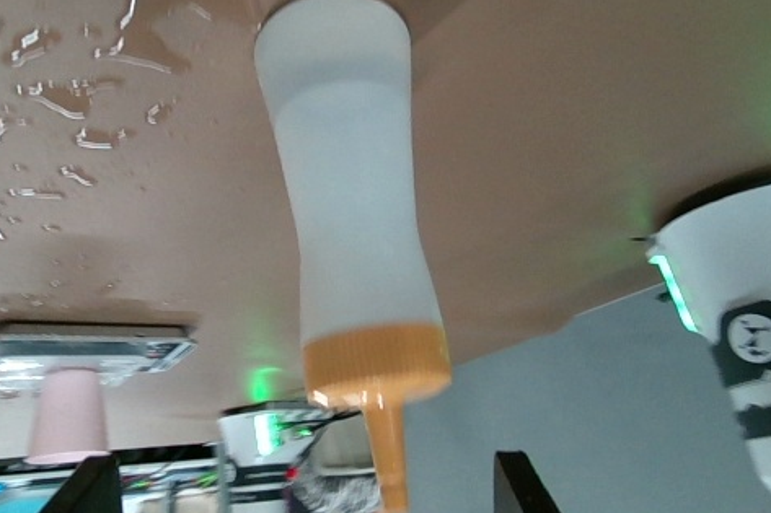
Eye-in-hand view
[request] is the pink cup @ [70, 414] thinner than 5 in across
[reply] yes
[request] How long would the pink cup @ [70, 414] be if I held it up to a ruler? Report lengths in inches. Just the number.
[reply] 4
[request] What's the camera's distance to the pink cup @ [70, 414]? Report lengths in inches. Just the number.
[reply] 24
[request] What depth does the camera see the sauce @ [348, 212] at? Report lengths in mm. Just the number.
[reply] 203
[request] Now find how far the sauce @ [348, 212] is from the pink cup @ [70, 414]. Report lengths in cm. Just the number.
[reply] 52
